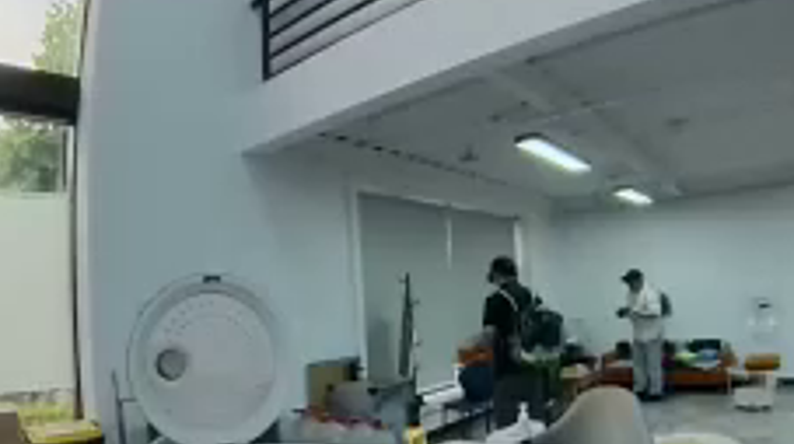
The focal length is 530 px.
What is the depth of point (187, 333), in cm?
98.1
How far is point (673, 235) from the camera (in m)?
8.812
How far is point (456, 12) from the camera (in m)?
3.358
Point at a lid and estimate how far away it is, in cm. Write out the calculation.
Position in the image: (208, 340)
Opposite edges: (127, 363), (281, 363)
Span in the image = 281 - 127 = 154 px
True span ≈ 29.5 cm
Depth = focal length × true span / span in the image = 530 × 29.5 / 154 = 101.5 cm
